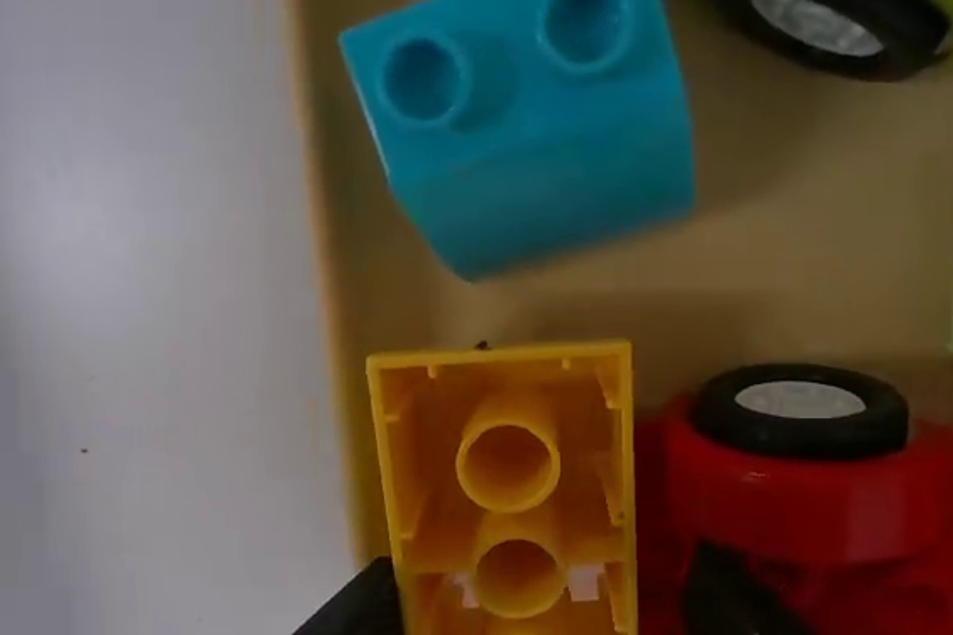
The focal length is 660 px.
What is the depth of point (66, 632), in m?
0.129
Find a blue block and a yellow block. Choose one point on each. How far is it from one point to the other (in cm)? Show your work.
Blue block: pixel (534, 139), depth: about 6.9 cm
Yellow block: pixel (567, 530), depth: about 8.4 cm
Offset across the image: about 4.5 cm
Depth offset = 8.4 - 6.9 = 1.5 cm
Distance = sqrt(offset across the image^2 + depth offset^2) = sqrt(4.5^2 + 1.5^2) = 4.7 cm
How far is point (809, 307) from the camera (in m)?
0.102
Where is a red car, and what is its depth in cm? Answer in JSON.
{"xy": [838, 524], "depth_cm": 7.5}
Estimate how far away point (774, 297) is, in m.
0.102
